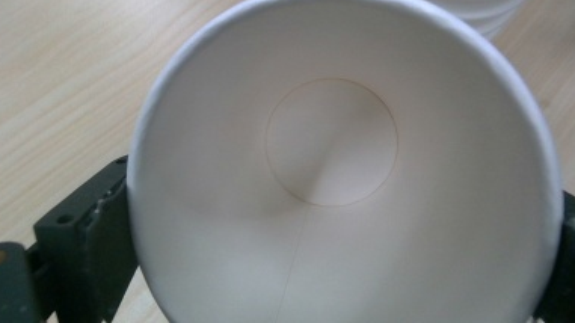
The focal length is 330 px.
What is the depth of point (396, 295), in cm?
7.3
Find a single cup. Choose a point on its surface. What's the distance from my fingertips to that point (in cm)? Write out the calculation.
Where the fingertips would meet: at (301, 163), depth ≈ 11.4 cm
Single cup: at (346, 180), depth ≈ 10.2 cm
Forward = object depth - fingertip depth = 10.2 - 11.4 = -1.2 cm
Right of the fingertips ≈ 1.3 cm
Down from the fingertips ≈ 0.4 cm
Distance = √(forward² + right² + down²) = √((-1.2)² + 1.3² + 0.4²) = 1.8 cm
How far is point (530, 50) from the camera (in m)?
0.211
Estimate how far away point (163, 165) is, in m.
0.068
